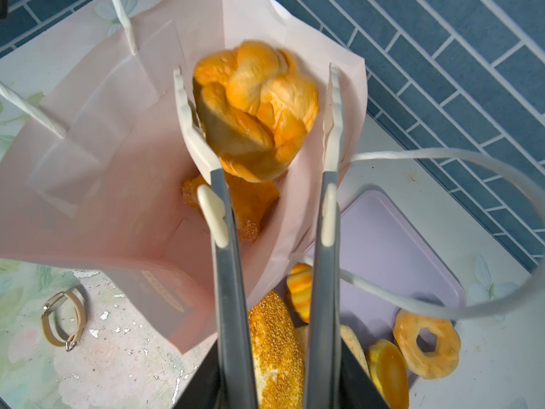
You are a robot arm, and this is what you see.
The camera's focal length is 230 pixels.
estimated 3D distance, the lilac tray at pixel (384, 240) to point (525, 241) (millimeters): 284
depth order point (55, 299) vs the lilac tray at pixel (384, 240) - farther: lilac tray at pixel (384, 240)
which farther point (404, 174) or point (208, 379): point (404, 174)
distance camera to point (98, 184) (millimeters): 164
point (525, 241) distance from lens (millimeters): 438
